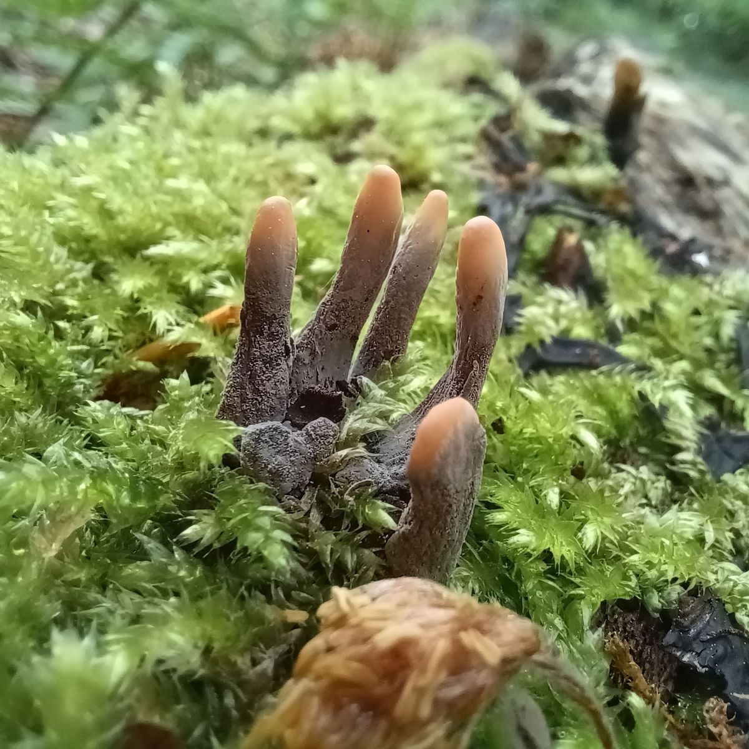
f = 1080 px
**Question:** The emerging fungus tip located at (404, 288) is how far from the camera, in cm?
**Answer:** 16.3

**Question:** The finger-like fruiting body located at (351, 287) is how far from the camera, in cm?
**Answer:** 16.2

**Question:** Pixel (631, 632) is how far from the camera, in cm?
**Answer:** 16.2

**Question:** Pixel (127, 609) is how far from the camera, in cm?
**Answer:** 13.7

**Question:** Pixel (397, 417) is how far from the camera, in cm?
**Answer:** 16.0

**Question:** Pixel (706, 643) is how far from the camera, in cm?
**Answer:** 16.2

